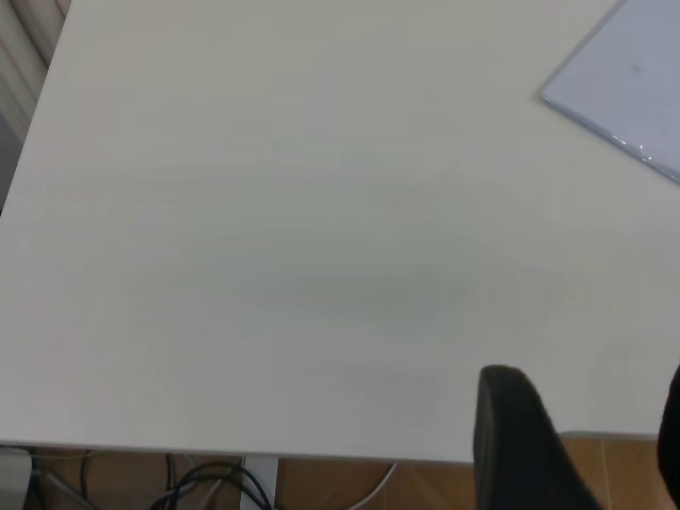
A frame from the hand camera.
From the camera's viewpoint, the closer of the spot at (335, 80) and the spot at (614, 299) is the spot at (614, 299).
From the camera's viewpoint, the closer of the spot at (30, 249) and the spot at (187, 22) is the spot at (30, 249).
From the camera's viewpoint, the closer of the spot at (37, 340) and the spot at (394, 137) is the spot at (37, 340).
